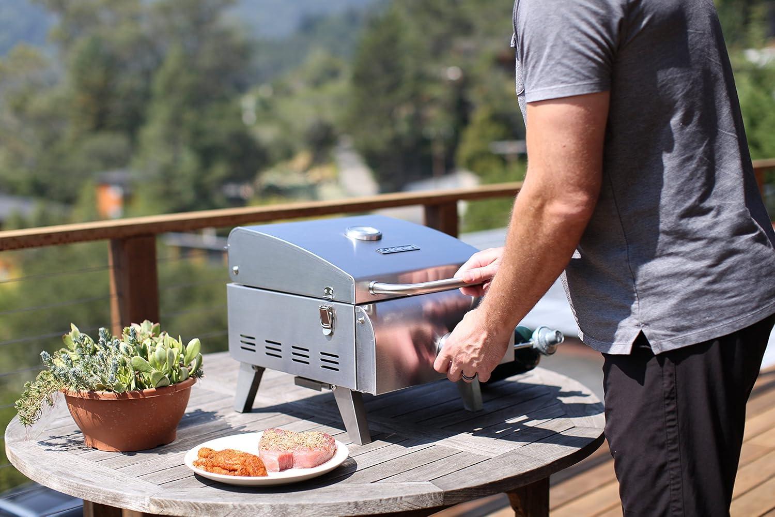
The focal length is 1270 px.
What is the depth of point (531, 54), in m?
1.924
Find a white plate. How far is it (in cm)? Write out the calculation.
Position in the image: (252, 448)
Opposite edges: (186, 457), (341, 464)
Size in pixels = √((341 - 186)² + (464 - 457)²) = 155 px
Real size ≈ 25.9 cm
Distance = focal length · real size / size in pixels = 1270 · 25.9 / 155 = 212.2 cm
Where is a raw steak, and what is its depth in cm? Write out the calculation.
Position in the image: (294, 449)
Opposite edges: (258, 450), (336, 448)
Size in pixels = √((336 - 258)² + (450 - 448)²) = 78 px
Real size ≈ 13.0 cm
Distance = focal length · real size / size in pixels = 1270 · 13.0 / 78 = 211.7 cm
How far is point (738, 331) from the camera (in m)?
1.975
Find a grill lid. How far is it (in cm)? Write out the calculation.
Position in the image: (342, 257)
Opposite edges: (230, 257), (474, 251)
Size in pixels = √((474 - 230)² + (257 - 251)²) = 244 px
Real size ≈ 45.7 cm
Distance = focal length · real size / size in pixels = 1270 · 45.7 / 244 = 237.9 cm
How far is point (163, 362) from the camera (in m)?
2.268
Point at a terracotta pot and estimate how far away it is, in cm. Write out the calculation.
Position in the image: (129, 416)
Opposite edges: (75, 421), (185, 408)
Size in pixels = √((185 - 75)² + (421 - 408)²) = 111 px
Real size ≈ 19.7 cm
Distance = focal length · real size / size in pixels = 1270 · 19.7 / 111 = 225.4 cm
